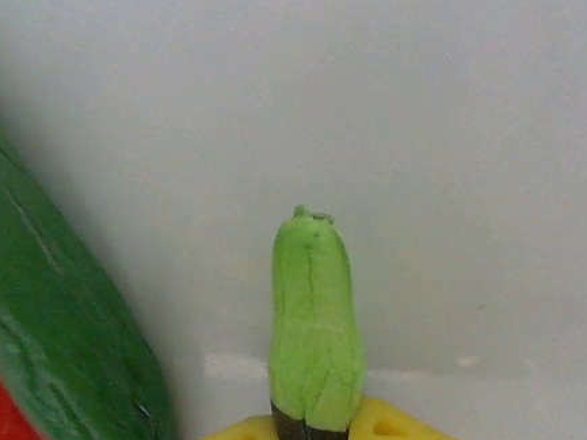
Input: In this photo, does the white basket @ x=479, y=115 lie less than 23cm from the point the shot was taken from? Yes or no?
Output: Yes
Input: In this photo, does the light-green stem @ x=315, y=305 lie less than 4cm from the point the shot was taken from? Yes or no?
Output: No
Input: In this photo, does the spot at pixel x=263, y=424 lie less than 6cm from the point the shot was taken from? Yes or no?
Output: No
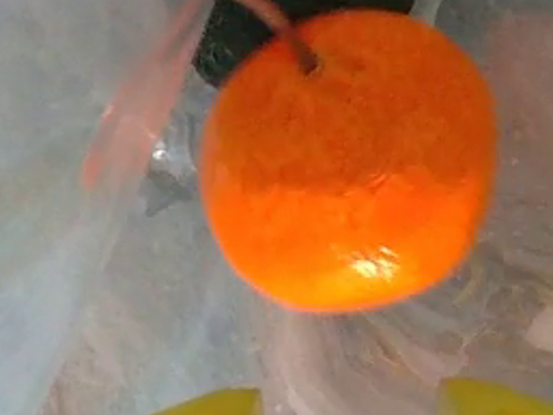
Input: In this photo, does the orange fruit @ x=343, y=162 lie less than 31cm from the point the shot was taken from? Yes or no?
Output: Yes
Input: In this photo, does the spot at pixel x=399, y=59 lie less than 20cm from the point the shot was taken from? Yes or no?
Output: Yes
Input: In this photo, does the spot at pixel x=39, y=48 lie less than 20cm from the point the shot was taken from? Yes or no?
Output: No
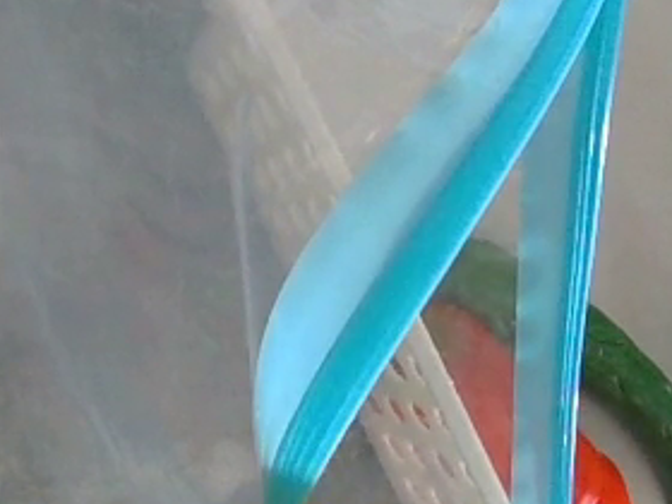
Input: In this photo, does the spot at pixel x=670, y=49 lie less than 30cm from the point the shot was taken from? Yes or no?
Output: No
Input: In this photo, does the spot at pixel x=322, y=174 lie less than 10cm from the point the shot was taken from? Yes or no?
Output: No
Input: In this photo, does the spot at pixel x=58, y=18 lie less than 40cm from the point the shot was taken from? Yes or no?
Output: Yes
